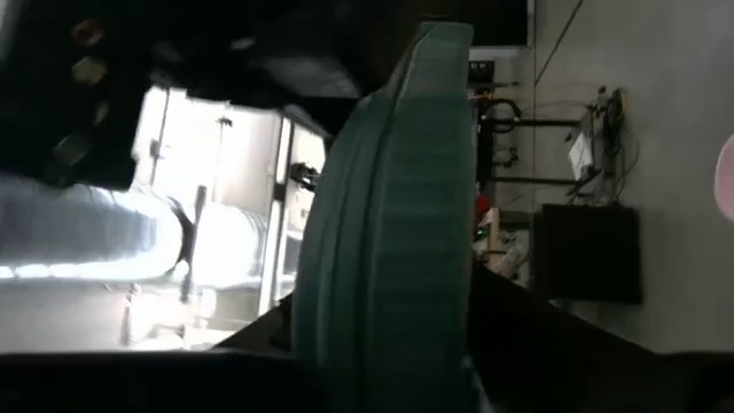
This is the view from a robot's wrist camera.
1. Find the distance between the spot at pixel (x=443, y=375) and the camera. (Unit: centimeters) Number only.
6.3
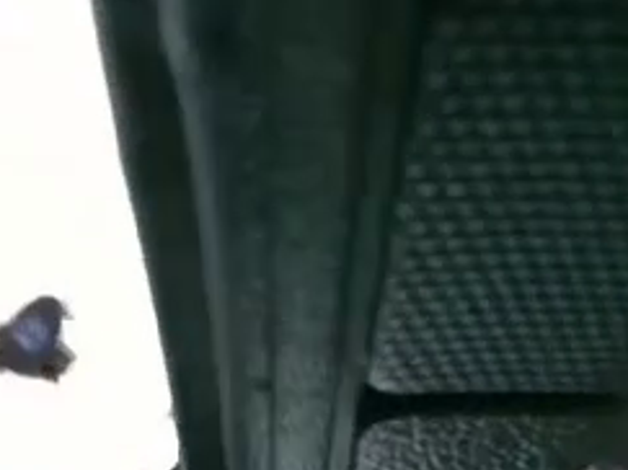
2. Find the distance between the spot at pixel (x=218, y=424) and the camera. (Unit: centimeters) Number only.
6.4
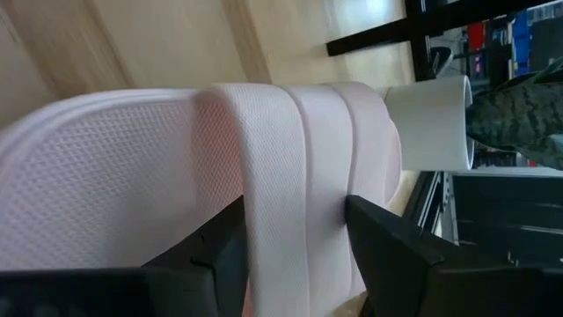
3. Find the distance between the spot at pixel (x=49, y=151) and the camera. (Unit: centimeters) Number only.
6.9
